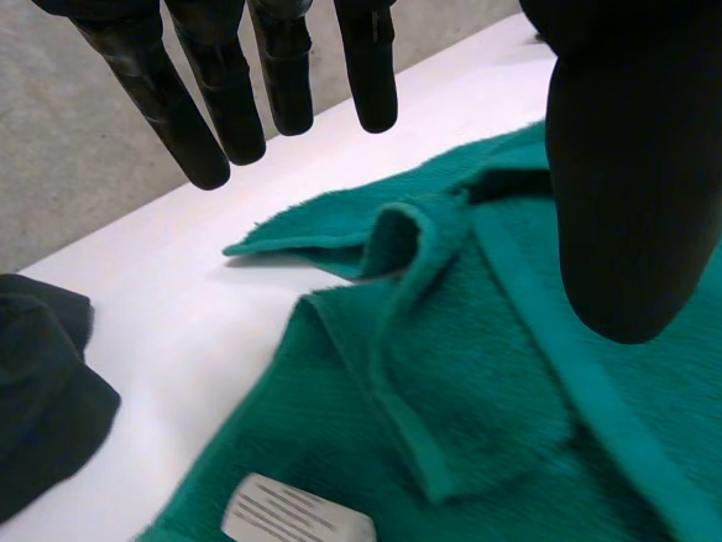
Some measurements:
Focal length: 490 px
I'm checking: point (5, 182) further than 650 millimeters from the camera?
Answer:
no
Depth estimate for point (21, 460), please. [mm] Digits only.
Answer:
218
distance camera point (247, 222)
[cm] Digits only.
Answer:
42.2
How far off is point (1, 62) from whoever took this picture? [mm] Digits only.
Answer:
473
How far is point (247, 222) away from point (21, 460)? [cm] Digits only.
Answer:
24.6
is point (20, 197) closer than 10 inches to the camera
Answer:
no
